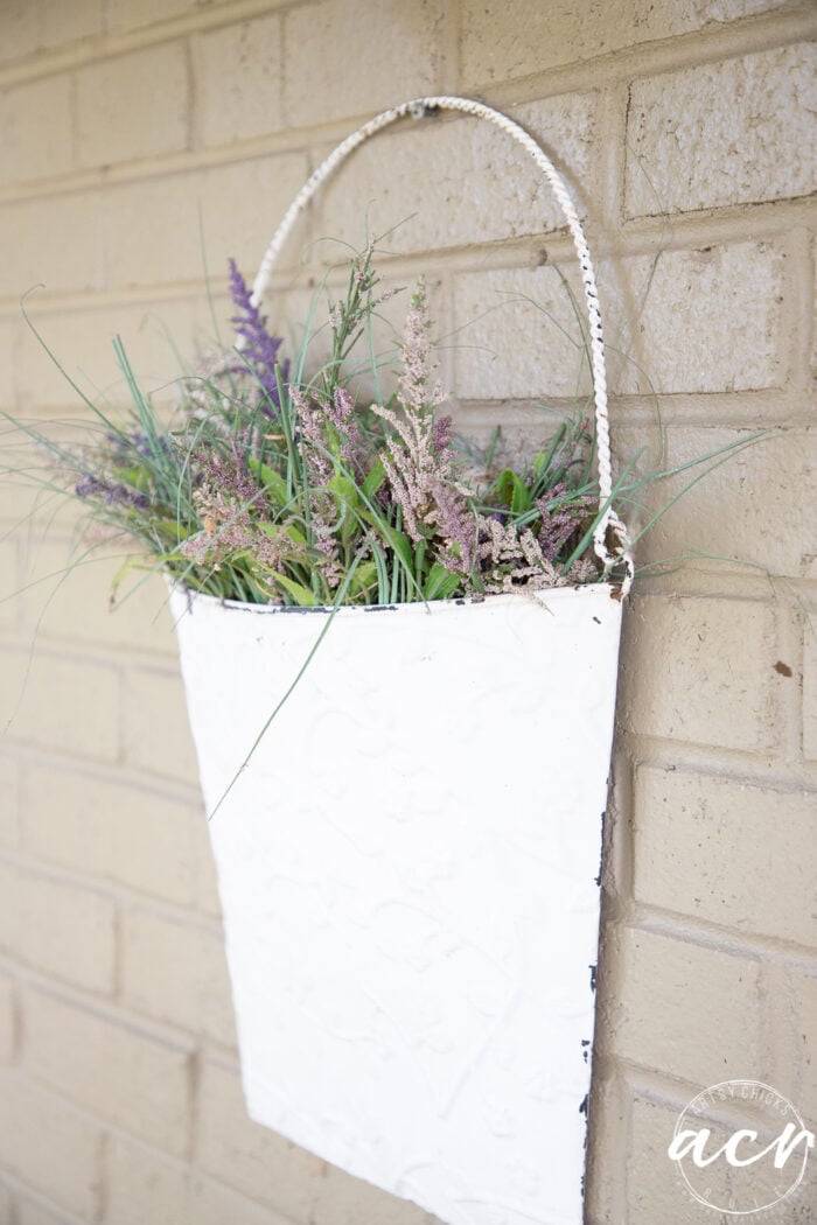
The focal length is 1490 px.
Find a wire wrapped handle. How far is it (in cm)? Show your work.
Position in the image: (586, 267)
Edges: (376, 117), (629, 583)
Span in pixels = sqrt((629 - 376)^2 + (583 - 117)^2) = 530 px
Physical span ≈ 22.9 cm
Depth = focal length * physical span / span in pixels = 1490 * 22.9 / 530 = 64.4 cm
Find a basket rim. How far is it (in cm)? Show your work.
Position in the image: (395, 608)
Edges: (174, 601), (619, 596)
Span in pixels = sqrt((619 - 174)^2 + (601 - 596)^2) = 445 px
Physical span ≈ 18.4 cm
Depth = focal length * physical span / span in pixels = 1490 * 18.4 / 445 = 61.6 cm
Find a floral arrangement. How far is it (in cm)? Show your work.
Position in the image: (332, 476)
Edges: (53, 442), (596, 511)
Span in pixels = sqrt((596 - 53)^2 + (511 - 442)^2) = 547 px
Physical span ≈ 23.5 cm
Depth = focal length * physical span / span in pixels = 1490 * 23.5 / 547 = 64.0 cm
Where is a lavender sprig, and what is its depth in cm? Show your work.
Position in the image: (256, 337)
Edges: (229, 261), (279, 410)
Span in pixels = sqrt((279 - 229)^2 + (410 - 261)^2) = 157 px
Physical span ≈ 7.3 cm
Depth = focal length * physical span / span in pixels = 1490 * 7.3 / 157 = 69.3 cm
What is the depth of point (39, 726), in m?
0.908
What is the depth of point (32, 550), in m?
0.896
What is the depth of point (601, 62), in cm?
65.6
